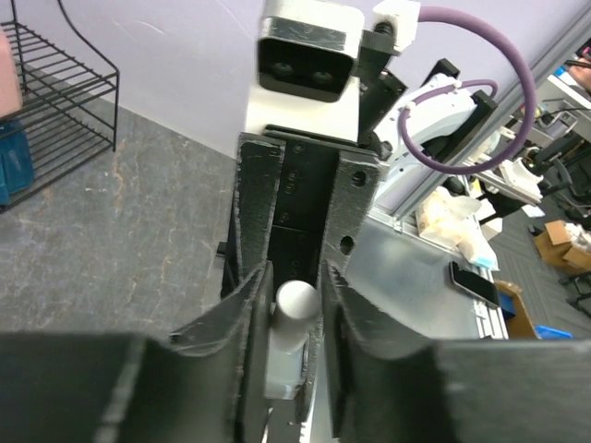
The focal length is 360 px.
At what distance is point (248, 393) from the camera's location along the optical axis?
0.256 ft

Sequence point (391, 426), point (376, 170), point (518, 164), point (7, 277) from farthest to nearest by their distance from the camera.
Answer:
point (518, 164) → point (7, 277) → point (376, 170) → point (391, 426)

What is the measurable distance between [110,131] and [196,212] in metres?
0.24

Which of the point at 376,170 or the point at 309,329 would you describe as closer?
the point at 309,329

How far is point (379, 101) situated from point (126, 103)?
693 millimetres

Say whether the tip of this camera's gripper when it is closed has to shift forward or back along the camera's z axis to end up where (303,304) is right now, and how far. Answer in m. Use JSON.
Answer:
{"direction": "back", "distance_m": 0.023}

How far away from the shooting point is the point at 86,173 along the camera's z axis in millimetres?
619

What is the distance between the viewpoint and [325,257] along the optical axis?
0.572ft

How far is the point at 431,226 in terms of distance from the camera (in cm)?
88.4

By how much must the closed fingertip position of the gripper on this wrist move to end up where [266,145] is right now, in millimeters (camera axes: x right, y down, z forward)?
(-14, -54, 16)

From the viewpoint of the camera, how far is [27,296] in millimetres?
470

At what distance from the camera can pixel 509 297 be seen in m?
1.57

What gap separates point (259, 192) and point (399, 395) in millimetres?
132

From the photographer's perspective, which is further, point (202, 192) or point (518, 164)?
point (518, 164)

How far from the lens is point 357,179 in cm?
17.1

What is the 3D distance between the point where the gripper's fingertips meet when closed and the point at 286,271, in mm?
64

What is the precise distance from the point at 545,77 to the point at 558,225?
2.80 metres

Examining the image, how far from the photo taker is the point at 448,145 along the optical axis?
48.9 cm

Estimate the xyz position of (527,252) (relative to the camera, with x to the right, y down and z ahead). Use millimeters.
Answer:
(1761, 229, 2780)

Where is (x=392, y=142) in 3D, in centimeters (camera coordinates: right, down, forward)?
(9.5, -8.3, 37.2)

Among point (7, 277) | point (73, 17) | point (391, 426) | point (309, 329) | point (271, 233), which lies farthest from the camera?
point (73, 17)

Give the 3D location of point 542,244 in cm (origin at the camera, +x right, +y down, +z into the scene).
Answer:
(195.9, 17.2, 290.1)

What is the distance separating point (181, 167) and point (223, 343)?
0.70 meters

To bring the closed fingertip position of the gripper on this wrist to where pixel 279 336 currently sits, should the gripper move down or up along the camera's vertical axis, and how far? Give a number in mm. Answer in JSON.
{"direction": "down", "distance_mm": 24}

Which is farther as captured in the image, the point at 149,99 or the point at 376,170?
the point at 149,99

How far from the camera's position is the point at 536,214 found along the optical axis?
10.781ft

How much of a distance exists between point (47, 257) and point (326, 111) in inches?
19.94
